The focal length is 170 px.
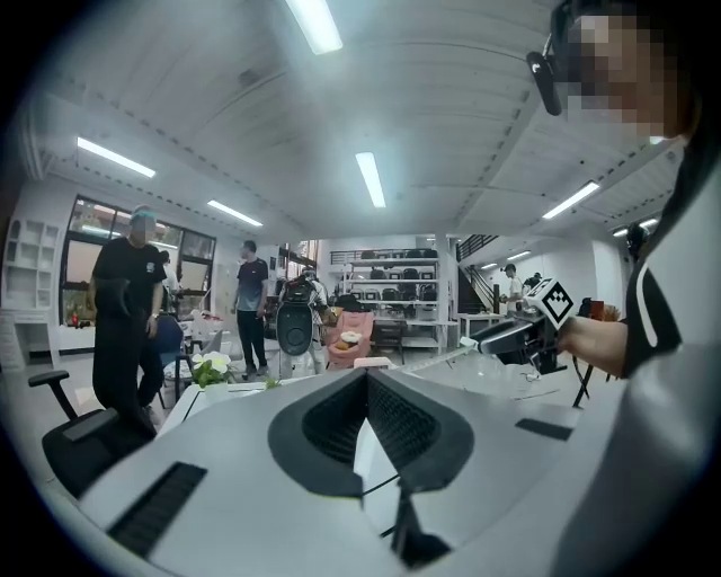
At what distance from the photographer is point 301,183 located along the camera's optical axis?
2.425 meters

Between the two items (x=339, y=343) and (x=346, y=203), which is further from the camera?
(x=346, y=203)

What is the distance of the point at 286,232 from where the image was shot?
4300 mm

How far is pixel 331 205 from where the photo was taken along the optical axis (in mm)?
3168

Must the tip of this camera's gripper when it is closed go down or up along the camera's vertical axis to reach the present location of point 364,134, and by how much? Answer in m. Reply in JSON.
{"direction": "up", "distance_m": 1.781}

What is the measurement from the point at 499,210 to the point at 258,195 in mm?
4668

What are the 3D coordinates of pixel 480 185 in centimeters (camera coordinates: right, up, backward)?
(183.2, 159.4, -211.8)

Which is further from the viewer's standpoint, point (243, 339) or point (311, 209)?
point (311, 209)

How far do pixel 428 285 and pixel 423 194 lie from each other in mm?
1807

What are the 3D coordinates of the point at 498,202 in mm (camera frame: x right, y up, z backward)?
(2519, 1585, -2485)

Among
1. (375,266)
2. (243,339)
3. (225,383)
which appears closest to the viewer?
(225,383)

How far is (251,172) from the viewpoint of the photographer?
6.599ft

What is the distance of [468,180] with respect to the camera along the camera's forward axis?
2153 millimetres

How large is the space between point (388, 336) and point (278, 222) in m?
3.491

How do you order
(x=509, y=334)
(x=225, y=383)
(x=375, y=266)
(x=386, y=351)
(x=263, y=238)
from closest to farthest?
1. (x=509, y=334)
2. (x=225, y=383)
3. (x=386, y=351)
4. (x=375, y=266)
5. (x=263, y=238)

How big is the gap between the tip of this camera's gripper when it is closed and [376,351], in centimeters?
338.2

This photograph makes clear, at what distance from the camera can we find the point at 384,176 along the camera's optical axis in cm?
228.9

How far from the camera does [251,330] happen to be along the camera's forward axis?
2.015 meters

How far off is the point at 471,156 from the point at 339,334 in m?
3.049

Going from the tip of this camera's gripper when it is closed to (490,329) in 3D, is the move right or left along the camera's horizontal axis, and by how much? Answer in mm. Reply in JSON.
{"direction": "right", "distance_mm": 260}

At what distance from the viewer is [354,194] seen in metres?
2.790

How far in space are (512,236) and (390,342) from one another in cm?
395.8

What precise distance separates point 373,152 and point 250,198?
7.816ft

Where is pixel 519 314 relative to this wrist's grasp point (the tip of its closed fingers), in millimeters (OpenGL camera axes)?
(301, -1, -154)

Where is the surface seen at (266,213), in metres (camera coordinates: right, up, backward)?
(-1.995, 1.527, -3.093)

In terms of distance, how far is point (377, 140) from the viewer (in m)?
1.626
